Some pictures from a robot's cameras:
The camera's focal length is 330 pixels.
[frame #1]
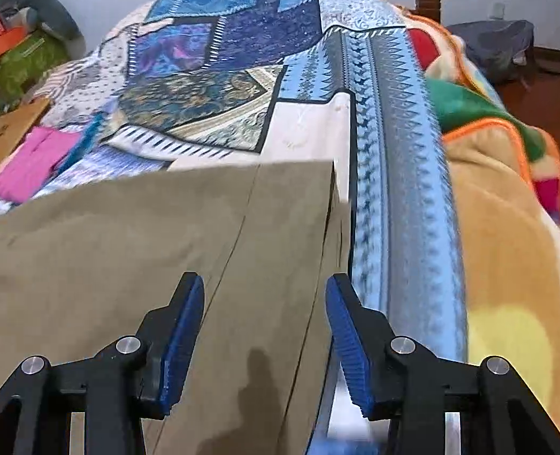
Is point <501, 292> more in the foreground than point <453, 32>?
yes

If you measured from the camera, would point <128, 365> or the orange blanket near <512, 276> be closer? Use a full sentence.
Point <128, 365> and the orange blanket near <512, 276> differ in depth, and the closer of them is point <128, 365>.

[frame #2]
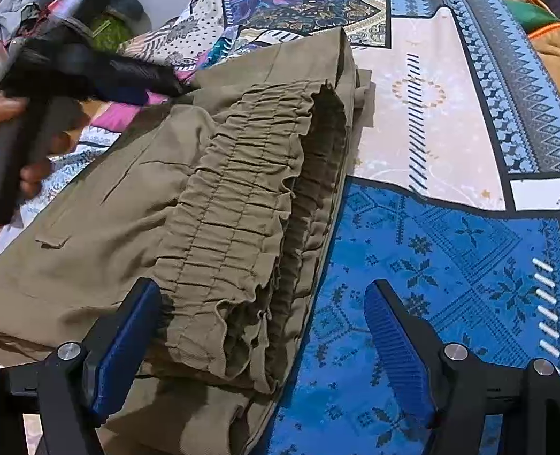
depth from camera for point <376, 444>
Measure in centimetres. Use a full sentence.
The estimated depth of point <376, 444> from the camera is 10.5 centimeters.

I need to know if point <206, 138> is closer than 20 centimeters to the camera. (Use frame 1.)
no

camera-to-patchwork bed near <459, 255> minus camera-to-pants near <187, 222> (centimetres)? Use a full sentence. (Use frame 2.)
Along the depth axis, the patchwork bed near <459, 255> lies beyond the pants near <187, 222> by 2.3 centimeters.

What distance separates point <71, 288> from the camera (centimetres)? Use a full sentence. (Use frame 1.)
The distance from the camera to point <71, 288> is 19.5 centimeters.

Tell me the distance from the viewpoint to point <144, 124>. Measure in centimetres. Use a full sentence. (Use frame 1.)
Point <144, 124> sits 31.0 centimeters from the camera.

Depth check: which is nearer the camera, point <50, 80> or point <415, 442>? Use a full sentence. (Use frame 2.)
Of point <50, 80> and point <415, 442>, nearest the camera position is point <415, 442>.

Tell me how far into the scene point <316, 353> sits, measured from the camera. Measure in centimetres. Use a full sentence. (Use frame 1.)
The range from the camera to point <316, 353> is 18.7 centimeters.

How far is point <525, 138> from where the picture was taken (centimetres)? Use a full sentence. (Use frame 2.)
The estimated depth of point <525, 138> from the camera is 20.4 centimeters.

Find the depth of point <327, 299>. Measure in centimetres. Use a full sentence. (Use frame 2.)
As far as I can tell, point <327, 299> is 15.1 centimeters from the camera.

